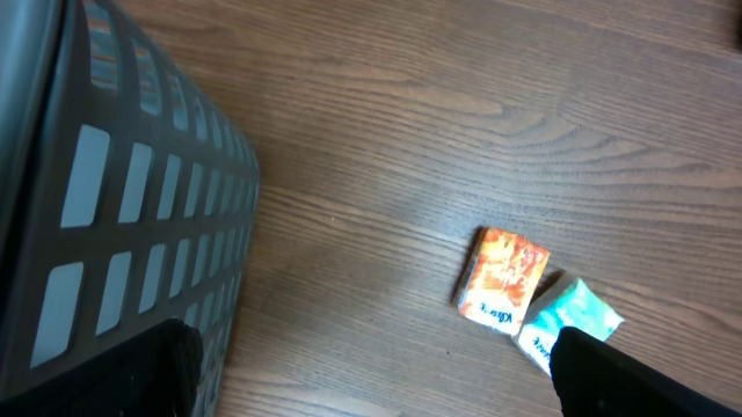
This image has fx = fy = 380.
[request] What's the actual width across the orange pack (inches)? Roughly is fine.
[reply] 2 inches.
